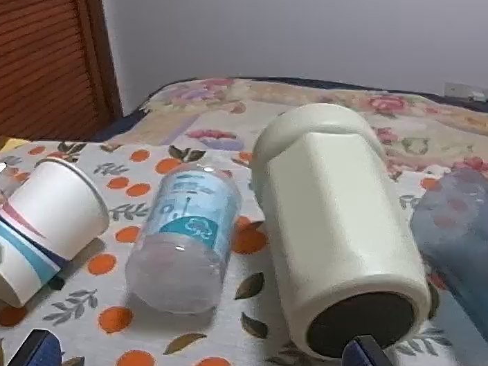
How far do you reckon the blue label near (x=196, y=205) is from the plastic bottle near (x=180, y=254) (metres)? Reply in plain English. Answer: I get 0.035 m.
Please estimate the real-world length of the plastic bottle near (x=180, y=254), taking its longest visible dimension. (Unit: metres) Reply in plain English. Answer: around 0.094 m
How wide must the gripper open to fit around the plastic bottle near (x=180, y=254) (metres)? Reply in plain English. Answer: Close to 0.048 m.
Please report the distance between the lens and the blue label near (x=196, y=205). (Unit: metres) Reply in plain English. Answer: The depth is 0.239 m.
